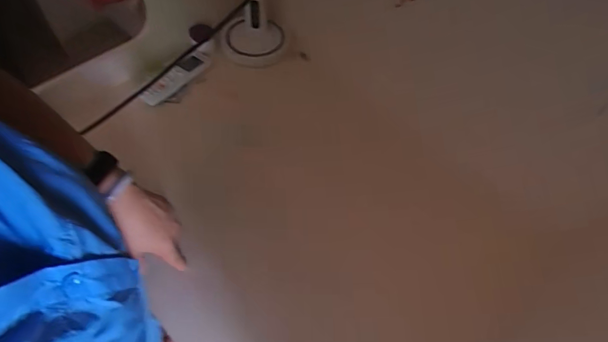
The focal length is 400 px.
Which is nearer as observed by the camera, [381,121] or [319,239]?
[381,121]

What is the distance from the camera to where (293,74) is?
2.530 ft

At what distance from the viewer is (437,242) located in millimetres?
717

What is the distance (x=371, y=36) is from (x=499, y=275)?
1.598ft

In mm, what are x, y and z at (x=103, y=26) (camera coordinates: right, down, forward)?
(-846, -611, 1671)

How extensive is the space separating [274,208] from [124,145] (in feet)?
0.92

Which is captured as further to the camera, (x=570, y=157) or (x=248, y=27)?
(x=248, y=27)

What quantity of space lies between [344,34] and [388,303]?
52.8cm

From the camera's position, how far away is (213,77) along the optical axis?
0.77 metres

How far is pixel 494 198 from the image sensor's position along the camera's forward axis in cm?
65.1

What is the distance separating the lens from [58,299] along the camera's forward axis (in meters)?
0.24

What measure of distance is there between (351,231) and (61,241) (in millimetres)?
560

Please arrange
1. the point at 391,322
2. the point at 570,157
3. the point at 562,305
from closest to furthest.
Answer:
the point at 570,157 < the point at 562,305 < the point at 391,322

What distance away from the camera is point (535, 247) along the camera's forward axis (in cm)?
66.4

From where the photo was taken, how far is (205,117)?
737mm

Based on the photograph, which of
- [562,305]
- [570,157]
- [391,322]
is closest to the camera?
[570,157]

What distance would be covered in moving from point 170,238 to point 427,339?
53.0 cm

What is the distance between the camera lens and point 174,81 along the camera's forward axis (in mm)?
730

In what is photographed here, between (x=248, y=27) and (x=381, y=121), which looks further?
(x=248, y=27)

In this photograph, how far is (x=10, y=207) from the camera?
0.753ft

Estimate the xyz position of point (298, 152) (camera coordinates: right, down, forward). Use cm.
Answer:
(-1.0, -3.3, 71.2)

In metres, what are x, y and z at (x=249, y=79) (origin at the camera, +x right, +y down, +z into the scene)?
(-0.108, -0.179, 0.775)

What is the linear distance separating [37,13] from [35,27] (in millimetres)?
79
